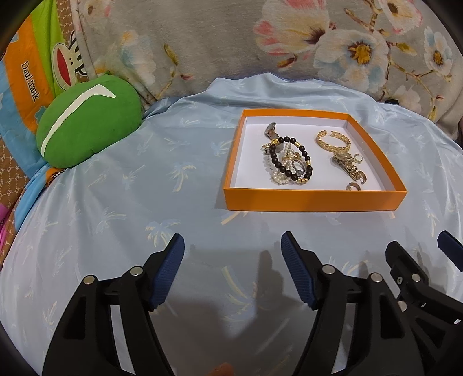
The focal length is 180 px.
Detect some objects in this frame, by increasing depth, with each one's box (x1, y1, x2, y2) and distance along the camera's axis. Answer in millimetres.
gold ring: [355, 170, 367, 184]; 186 mm
black bead bracelet: [269, 136, 313, 184]; 201 mm
orange box: [223, 109, 407, 212]; 204 mm
gold bracelet: [316, 130, 351, 153]; 236 mm
metal hair clip: [262, 122, 284, 155]; 271 mm

